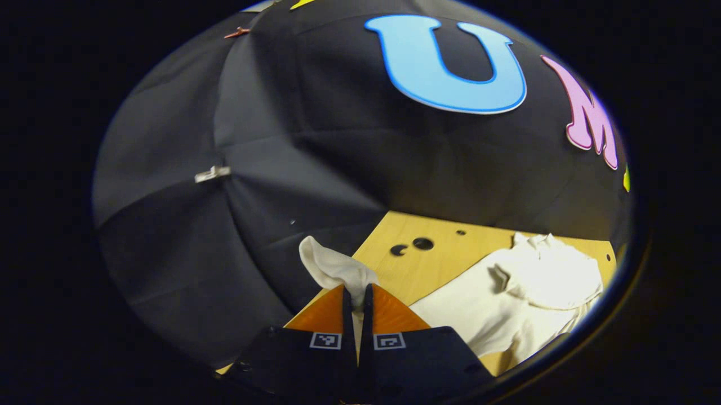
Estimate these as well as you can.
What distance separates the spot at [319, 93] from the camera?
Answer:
Roughly 34.3 cm.
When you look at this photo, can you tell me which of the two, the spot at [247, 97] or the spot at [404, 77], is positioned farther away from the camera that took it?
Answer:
The spot at [247, 97].
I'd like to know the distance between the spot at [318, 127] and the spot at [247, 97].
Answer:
Roughly 24.9 cm.
